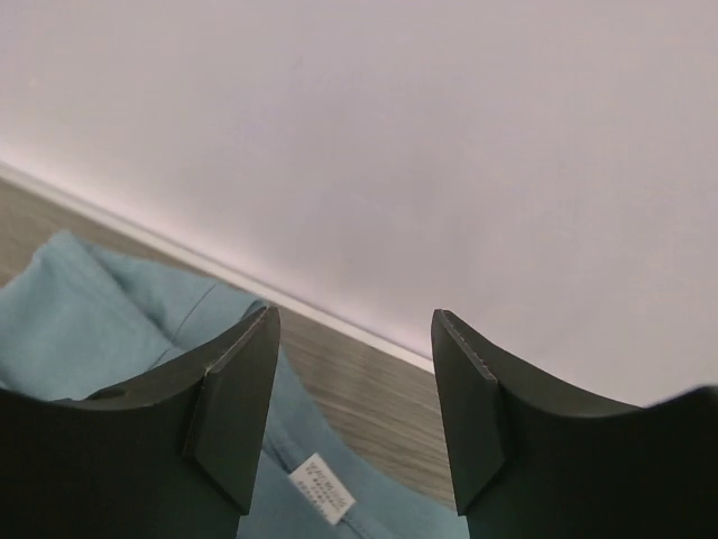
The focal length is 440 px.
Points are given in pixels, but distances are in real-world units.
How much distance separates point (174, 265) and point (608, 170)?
7.59 inches

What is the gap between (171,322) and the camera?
178 mm

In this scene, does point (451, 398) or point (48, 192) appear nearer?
point (451, 398)

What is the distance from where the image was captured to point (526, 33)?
0.421 feet

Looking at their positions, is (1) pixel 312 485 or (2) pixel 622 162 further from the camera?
(1) pixel 312 485

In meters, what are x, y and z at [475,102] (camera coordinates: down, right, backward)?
(-0.055, 0.038, -0.146)

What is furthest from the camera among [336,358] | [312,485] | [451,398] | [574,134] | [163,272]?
[336,358]

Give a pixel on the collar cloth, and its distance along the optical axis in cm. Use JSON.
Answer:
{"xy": [79, 326], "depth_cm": 16.2}

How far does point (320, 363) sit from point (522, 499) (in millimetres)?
153

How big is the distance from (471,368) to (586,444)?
49 millimetres

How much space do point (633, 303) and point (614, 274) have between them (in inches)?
0.77

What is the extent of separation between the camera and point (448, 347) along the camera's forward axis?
0.12 m

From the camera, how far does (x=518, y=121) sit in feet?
0.48

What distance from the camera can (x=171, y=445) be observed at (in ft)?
0.22

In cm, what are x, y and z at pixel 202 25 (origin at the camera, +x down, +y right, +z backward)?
(-8.3, -5.4, -14.8)

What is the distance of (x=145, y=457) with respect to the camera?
59 mm

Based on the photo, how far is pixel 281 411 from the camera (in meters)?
0.19

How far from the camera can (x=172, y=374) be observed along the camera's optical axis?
0.09m
